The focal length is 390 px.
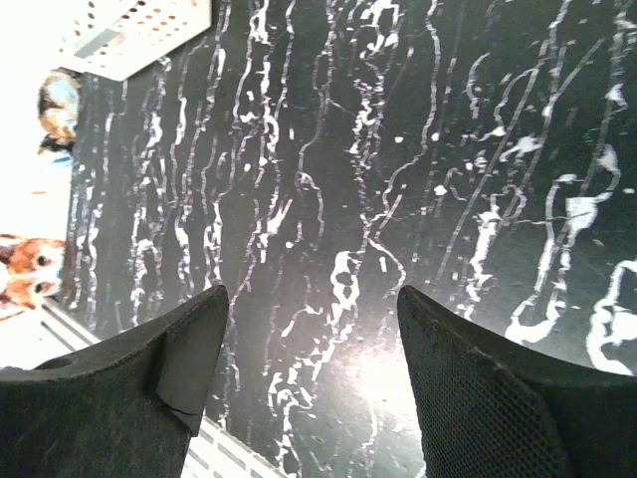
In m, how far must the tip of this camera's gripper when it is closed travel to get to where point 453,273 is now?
0.136

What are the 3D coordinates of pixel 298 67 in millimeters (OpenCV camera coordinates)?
(-18, -151, 334)

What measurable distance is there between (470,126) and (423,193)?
0.051 meters

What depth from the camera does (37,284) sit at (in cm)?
66.2

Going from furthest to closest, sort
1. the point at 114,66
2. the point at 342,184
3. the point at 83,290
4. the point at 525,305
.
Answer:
the point at 83,290
the point at 114,66
the point at 342,184
the point at 525,305

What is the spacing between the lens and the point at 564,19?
0.216m

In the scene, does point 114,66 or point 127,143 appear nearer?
point 114,66

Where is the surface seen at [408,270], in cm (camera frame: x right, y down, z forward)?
(6.2, 1.9, 27.0)

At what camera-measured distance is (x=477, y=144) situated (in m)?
0.244

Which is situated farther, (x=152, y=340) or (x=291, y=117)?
(x=291, y=117)

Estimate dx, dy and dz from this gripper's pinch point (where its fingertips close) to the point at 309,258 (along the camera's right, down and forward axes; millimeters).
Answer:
(-6, -7, 174)

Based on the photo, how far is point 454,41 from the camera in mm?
253

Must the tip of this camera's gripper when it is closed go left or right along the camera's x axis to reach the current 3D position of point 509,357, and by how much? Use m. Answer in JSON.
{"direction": "right", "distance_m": 0.041}

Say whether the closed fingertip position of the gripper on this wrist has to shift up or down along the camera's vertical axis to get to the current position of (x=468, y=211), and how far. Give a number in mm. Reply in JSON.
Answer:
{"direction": "up", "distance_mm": 40}

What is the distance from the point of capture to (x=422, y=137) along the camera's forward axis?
0.871 ft

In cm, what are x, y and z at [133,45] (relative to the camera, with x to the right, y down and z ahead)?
(-20.2, -21.5, 42.0)

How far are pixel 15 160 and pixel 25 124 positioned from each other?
59 millimetres

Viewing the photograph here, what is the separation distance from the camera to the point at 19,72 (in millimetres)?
594

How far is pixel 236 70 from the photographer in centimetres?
38.2

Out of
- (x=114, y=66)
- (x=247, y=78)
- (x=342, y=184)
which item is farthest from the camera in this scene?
(x=114, y=66)

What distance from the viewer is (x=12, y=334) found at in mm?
648

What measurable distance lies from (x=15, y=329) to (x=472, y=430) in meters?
0.796

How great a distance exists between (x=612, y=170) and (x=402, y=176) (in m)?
0.120

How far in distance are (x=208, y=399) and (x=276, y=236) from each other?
0.628ft

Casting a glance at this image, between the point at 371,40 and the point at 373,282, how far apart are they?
18.1 cm

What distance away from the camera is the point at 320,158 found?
31.7cm

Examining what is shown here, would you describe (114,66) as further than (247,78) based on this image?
Yes
